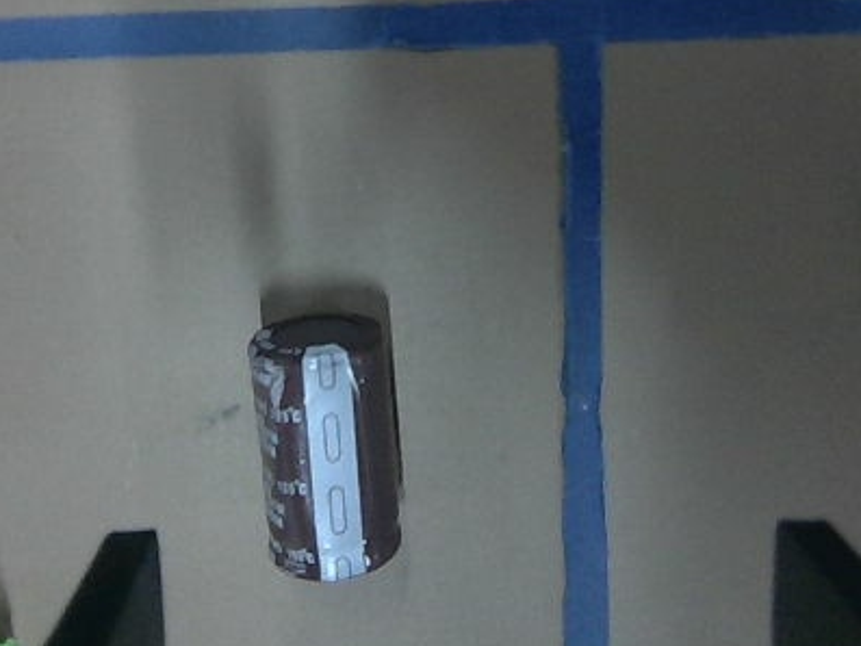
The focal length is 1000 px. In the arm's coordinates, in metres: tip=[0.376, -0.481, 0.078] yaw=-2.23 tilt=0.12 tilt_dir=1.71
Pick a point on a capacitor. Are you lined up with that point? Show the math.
Capacitor: pixel (326, 447)
Where the gripper would land: (460, 375)
Gap right in the image ≈ -0.028 m
Gap up in the image ≈ -0.005 m
Image right, in the arm's axes = (cos(yaw), sin(yaw)) = (cos(-2.23), sin(-2.23)) = (-0.612, -0.790)
Image up, in the arm's axes = (-sin(yaw), cos(yaw)) = (0.790, -0.612)
Move = gap right × image right + gap up × image up = -0.028 × (-0.612, -0.790) + (-0.005) × (0.790, -0.612) = (0.013, 0.025) m
New position = tip + move = (0.376, -0.481) + (0.013, 0.025) = (0.389, -0.456) m
Distance to move = √(0.013² + 0.025²) = 0.028 m
Lined up (within 0.02 m)? 0.028 ≥ 0.02, so no
